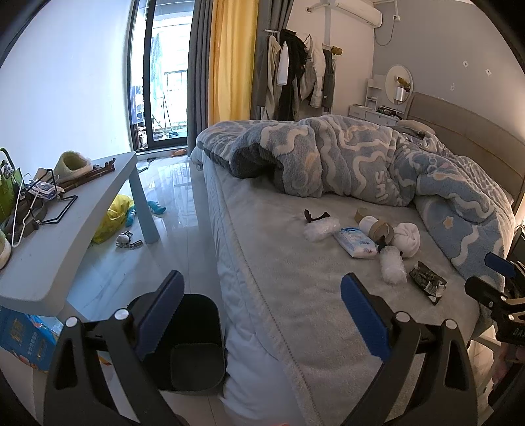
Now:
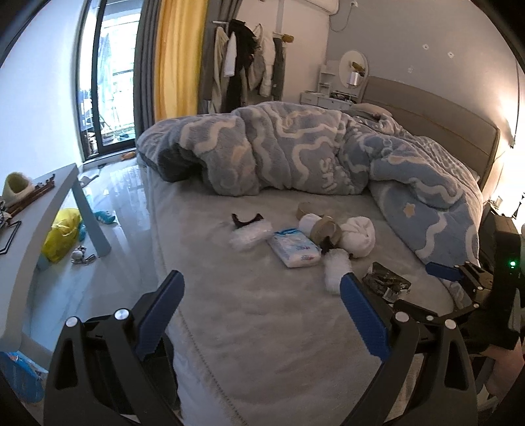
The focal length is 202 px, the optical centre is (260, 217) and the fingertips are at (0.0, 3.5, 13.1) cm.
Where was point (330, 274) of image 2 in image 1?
[385, 265]
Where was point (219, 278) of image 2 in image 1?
[296, 261]
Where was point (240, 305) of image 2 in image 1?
[315, 284]
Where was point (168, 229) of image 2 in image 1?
[243, 218]
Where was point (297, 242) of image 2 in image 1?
[359, 237]
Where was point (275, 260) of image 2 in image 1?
[341, 251]
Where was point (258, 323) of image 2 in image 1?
[329, 299]
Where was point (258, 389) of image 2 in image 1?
[325, 356]
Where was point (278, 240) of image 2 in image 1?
[344, 235]
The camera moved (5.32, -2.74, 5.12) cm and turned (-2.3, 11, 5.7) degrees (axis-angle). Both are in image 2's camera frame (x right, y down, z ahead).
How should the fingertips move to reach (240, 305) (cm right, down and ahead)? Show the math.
Same point in image 1: (315, 284)
Lens distortion: too large to triangulate
Estimated depth ≈ 21.2 cm
Right of the camera ≈ -2.3 cm
Down from the camera ≈ 10.0 cm
From the fingertips = (right, down, depth) - fingertips = (-2.3, 10.0, 21.2) - (0.0, 3.5, 13.1) = (-2.3, 6.5, 8.1) cm
Between the fingers? no
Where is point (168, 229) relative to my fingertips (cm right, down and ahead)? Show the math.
Same point in image 1: (243, 218)
Lens distortion: too large to triangulate
Estimated depth ≈ 32.3 cm
Right of the camera ≈ -15.9 cm
Down from the camera ≈ 2.1 cm
From the fingertips = (right, down, depth) - fingertips = (-15.9, 2.1, 32.3) - (0.0, 3.5, 13.1) = (-15.9, -1.4, 19.2) cm
Between the fingers? no
